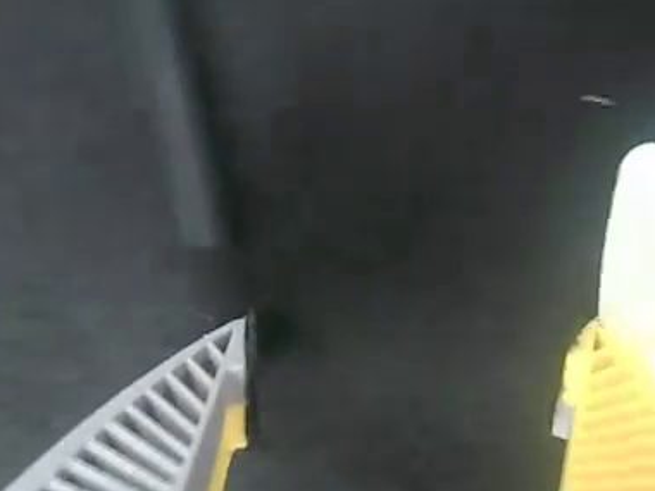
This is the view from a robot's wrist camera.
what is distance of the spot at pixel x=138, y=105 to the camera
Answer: 11.7 cm
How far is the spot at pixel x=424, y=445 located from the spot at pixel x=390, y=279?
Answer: 3.1 cm
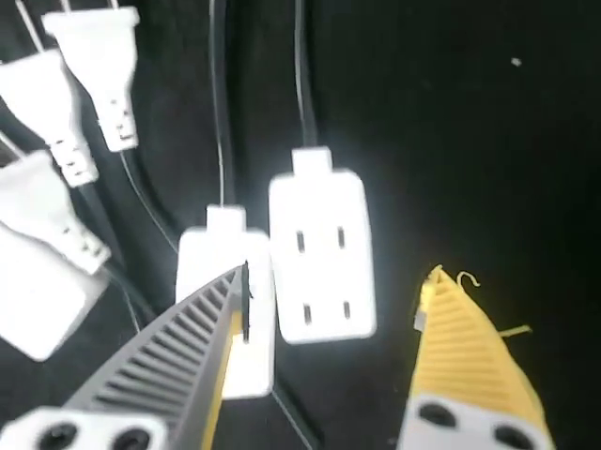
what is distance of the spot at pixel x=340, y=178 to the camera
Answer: 12.0 cm
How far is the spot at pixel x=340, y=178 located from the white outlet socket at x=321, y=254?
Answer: 2.2 cm
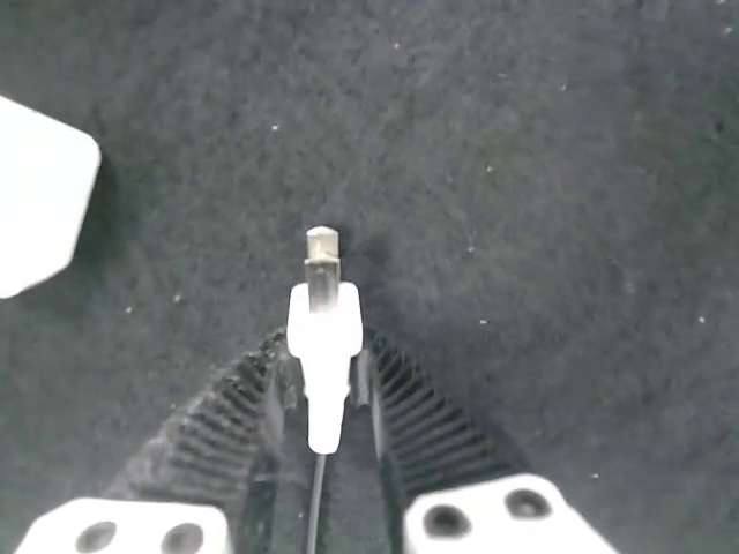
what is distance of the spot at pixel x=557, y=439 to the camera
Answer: 13.0 cm
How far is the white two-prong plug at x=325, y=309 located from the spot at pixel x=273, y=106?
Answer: 4.1 cm
